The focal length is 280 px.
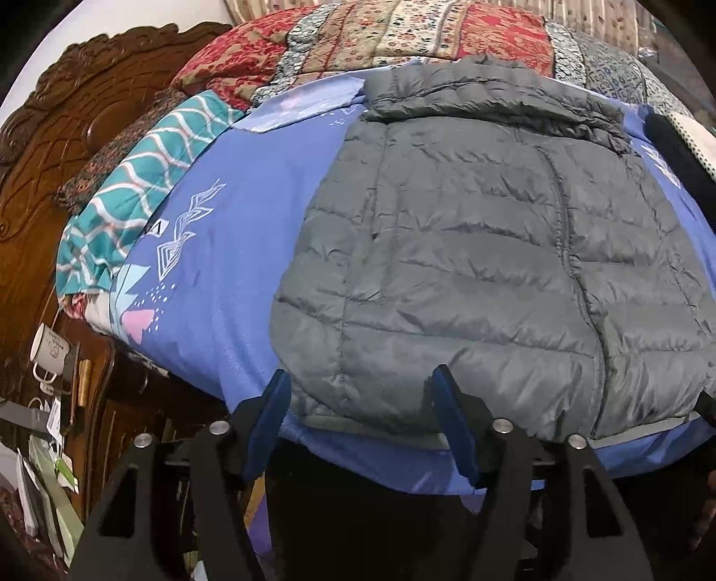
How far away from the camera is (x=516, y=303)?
0.512 feet

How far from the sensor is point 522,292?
0.527 ft

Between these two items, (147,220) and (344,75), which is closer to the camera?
(147,220)

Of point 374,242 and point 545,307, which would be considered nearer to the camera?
point 545,307

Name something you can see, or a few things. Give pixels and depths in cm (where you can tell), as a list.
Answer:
- carved wooden headboard (58, 133)
- blue bedsheet (241, 223): 31.0 cm
- grey quilted puffer jacket (483, 250): 18.5 cm
- teal wavy cloth (148, 178): 36.7 cm
- white mug (49, 349)

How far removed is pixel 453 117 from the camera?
11.45 inches

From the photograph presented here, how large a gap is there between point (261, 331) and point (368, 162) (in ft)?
0.654

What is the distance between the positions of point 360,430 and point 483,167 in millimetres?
251

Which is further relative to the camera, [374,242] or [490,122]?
[490,122]

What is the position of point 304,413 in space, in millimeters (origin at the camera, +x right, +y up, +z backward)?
(-36, -73, -171)

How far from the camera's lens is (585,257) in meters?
0.168

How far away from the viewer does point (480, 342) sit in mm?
148

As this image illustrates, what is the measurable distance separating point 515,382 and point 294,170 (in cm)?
36.2

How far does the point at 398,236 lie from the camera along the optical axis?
205 mm

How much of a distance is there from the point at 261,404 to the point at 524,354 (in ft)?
0.444

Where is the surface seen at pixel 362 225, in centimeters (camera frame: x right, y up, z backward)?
(0.3, 6.4, -21.7)

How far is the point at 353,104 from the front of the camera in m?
0.450

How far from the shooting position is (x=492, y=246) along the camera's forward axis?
0.185 metres
